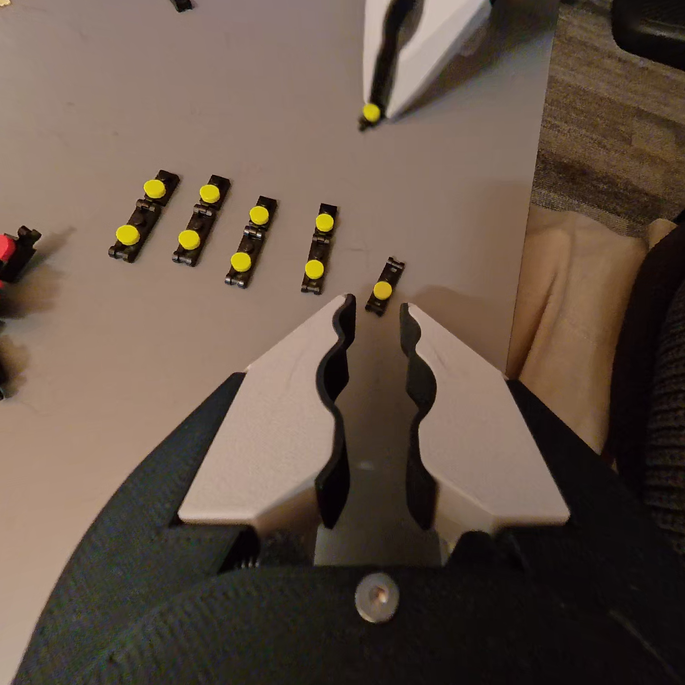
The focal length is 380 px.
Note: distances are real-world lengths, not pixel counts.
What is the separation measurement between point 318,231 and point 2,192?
0.427ft

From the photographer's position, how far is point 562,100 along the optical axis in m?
1.19

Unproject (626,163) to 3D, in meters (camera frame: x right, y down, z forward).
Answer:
(0.936, -0.589, 1.127)

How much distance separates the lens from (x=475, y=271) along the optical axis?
178 mm

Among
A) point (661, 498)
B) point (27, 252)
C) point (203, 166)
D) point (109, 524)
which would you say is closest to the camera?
point (109, 524)

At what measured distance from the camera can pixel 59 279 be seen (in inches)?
6.47

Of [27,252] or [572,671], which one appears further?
[27,252]

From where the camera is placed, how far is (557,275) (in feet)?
0.78

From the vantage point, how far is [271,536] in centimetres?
6.4

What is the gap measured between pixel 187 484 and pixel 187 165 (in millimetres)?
162

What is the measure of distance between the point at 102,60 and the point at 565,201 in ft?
3.98

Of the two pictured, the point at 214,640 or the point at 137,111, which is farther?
the point at 137,111

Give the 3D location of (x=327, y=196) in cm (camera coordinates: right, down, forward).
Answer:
(-0.6, -7.2, 18.5)

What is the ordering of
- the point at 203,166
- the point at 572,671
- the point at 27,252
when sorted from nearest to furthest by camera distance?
the point at 572,671 → the point at 27,252 → the point at 203,166

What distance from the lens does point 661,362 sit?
0.469ft

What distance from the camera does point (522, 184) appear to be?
196 mm

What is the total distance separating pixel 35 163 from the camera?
0.588 ft

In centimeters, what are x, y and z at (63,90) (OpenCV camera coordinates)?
(-12.8, -11.8, 19.2)

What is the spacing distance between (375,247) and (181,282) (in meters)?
0.09

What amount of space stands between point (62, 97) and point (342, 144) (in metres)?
0.13

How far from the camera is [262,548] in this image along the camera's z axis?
0.06 meters

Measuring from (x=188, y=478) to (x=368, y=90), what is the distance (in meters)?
0.20
